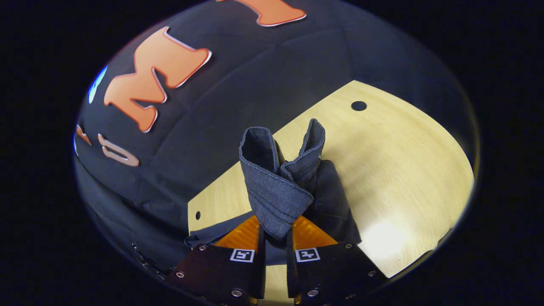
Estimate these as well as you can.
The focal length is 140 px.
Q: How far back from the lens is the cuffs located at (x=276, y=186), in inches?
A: 3.9 inches
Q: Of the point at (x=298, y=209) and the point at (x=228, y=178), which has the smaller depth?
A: the point at (x=298, y=209)
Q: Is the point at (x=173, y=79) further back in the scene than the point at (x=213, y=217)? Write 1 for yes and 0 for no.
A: 0
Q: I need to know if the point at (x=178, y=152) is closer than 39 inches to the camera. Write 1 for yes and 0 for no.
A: 1
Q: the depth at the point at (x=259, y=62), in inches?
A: 11.3 inches
